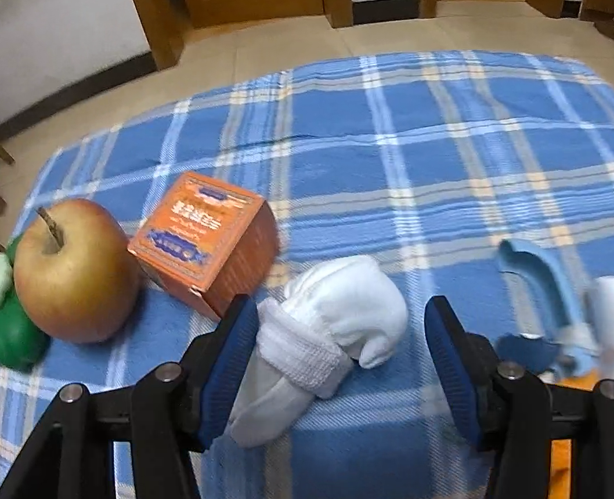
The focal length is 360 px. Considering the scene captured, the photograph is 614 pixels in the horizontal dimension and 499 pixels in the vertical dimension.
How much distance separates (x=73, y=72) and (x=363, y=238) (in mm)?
1953

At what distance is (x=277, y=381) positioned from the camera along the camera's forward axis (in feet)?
0.400

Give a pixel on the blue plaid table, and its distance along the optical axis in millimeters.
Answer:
[408,152], 200 millimeters

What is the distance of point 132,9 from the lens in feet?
3.974

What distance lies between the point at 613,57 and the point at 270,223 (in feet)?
6.969

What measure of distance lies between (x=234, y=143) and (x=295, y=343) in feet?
0.510

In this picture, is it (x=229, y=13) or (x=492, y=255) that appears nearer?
(x=492, y=255)

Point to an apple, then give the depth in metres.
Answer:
(74, 271), 0.129 metres

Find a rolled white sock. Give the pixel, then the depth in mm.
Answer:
(332, 332), 121 mm

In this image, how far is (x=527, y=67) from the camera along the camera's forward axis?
0.227 m

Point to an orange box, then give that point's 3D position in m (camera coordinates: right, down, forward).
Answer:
(208, 242), at (-0.038, -0.002, 0.135)

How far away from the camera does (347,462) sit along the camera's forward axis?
12.2cm

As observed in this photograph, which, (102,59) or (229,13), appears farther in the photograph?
(229,13)

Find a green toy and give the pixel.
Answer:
(4, 326)

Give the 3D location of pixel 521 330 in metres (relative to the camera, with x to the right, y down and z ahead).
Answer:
(0.093, 0.039, 0.135)

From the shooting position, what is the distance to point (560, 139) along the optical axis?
0.186m

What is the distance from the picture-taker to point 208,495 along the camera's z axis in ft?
0.395

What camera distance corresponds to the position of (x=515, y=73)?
225 mm

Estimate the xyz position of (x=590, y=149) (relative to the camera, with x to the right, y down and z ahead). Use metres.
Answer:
(0.191, -0.063, 0.178)

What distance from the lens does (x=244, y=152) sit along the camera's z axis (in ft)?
0.729

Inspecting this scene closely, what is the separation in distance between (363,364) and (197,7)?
2136 mm

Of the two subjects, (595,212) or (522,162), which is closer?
(595,212)
